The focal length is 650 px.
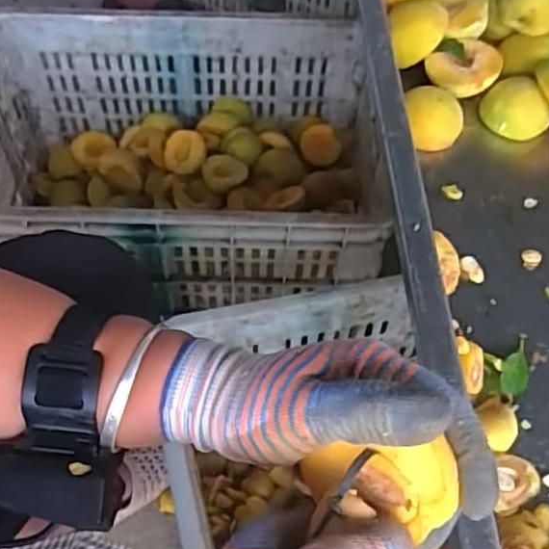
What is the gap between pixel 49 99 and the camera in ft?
3.369

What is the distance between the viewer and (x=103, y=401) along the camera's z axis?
31.0 cm

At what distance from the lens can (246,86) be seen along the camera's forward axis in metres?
1.015

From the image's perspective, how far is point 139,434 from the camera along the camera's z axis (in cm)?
32.3

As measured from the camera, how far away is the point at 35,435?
1.039 feet

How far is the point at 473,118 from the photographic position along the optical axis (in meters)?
0.635

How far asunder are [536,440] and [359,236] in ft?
1.191

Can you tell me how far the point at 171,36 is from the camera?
954mm

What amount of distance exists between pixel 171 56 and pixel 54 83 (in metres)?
0.184

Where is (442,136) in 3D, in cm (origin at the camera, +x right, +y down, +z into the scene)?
(14.4, -11.4, 59.0)

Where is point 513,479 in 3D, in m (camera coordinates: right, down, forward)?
(0.148, 0.129, 0.399)

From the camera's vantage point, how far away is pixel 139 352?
1.051 ft

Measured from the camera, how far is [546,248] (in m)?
0.534

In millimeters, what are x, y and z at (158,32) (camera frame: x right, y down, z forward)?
(-163, -327, 949)
